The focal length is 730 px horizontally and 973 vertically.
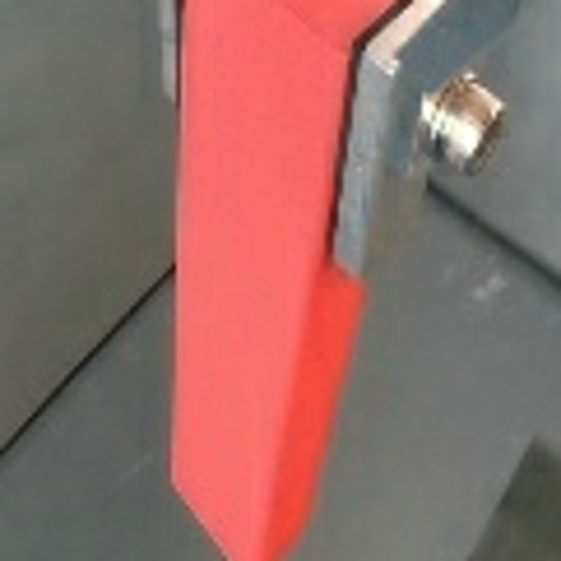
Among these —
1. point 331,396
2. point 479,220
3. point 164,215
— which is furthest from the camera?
point 479,220

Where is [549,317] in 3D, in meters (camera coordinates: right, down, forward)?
(0.190, 0.020, 0.525)

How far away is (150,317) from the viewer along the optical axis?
0.511 meters

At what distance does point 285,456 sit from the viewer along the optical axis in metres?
0.186

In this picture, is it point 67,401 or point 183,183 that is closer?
point 183,183

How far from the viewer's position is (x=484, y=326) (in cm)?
51.9

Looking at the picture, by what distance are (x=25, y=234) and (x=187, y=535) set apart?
0.176m

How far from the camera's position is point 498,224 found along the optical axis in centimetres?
55.1

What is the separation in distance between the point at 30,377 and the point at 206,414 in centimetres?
29.8

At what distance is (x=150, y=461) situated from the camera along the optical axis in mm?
458

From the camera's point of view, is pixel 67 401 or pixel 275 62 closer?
pixel 275 62

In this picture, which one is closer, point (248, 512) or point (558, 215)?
point (248, 512)

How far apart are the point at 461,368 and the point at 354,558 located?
0.130 meters

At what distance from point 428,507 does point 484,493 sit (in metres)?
0.036

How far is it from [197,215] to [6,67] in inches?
13.21

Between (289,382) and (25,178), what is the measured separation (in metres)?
0.343

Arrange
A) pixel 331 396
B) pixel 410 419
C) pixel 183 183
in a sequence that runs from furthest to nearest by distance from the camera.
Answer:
pixel 410 419
pixel 331 396
pixel 183 183

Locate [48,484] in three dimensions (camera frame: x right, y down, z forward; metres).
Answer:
(-0.145, 0.096, 0.446)

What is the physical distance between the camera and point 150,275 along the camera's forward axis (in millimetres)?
514

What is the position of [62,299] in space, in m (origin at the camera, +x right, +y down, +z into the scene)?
(-0.144, 0.009, 0.473)

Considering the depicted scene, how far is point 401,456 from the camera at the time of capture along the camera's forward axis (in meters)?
0.467

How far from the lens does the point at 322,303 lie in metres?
0.153

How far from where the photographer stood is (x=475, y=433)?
0.477m
